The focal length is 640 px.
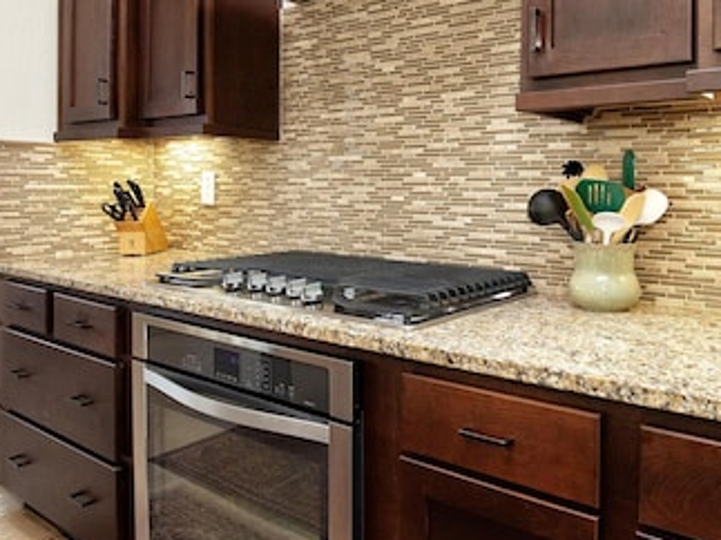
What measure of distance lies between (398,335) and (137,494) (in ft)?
3.52

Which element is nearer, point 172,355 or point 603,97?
point 603,97

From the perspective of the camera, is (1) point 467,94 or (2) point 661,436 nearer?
(2) point 661,436

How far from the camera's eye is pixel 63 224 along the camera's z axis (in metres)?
2.64

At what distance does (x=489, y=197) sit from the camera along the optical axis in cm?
177

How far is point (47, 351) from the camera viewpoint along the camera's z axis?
2.21 meters

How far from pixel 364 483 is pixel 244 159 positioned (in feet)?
4.88

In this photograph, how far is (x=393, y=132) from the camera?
1.98m

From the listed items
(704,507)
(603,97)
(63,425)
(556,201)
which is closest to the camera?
(704,507)

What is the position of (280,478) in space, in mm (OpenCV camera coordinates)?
(-167, 447, 1497)

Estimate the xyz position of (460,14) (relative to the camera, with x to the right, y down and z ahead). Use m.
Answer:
(0.29, -0.74, 1.77)

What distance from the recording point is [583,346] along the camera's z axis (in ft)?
3.72

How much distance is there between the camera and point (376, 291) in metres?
1.40

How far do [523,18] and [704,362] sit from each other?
2.55 ft

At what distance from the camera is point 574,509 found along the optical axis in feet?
3.40

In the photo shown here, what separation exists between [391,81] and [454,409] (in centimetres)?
116

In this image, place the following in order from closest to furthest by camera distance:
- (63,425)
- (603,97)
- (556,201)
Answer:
(603,97) → (556,201) → (63,425)

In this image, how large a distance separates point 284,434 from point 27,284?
4.36 feet

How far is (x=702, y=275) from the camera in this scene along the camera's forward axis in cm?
143

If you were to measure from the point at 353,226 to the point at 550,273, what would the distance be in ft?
2.34

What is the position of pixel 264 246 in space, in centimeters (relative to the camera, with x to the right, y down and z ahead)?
(-34, -10, 241)

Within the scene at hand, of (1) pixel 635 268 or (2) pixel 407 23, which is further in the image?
(2) pixel 407 23

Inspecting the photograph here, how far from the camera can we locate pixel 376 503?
132 centimetres
